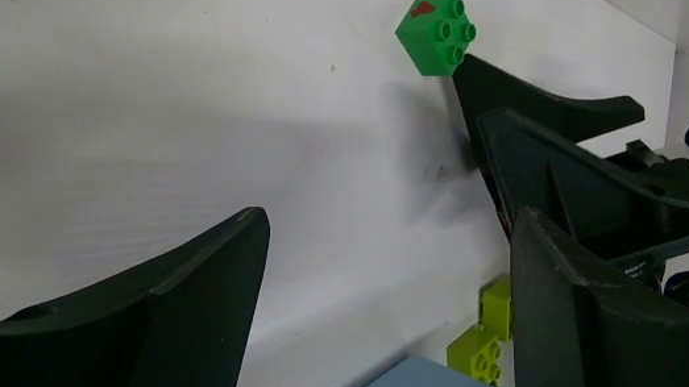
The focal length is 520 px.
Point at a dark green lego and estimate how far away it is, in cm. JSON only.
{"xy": [435, 30], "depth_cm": 25.0}
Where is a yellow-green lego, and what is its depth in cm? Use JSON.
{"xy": [473, 353], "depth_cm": 32.5}
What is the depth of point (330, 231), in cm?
23.8
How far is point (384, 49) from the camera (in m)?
0.252
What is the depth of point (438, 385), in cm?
26.7
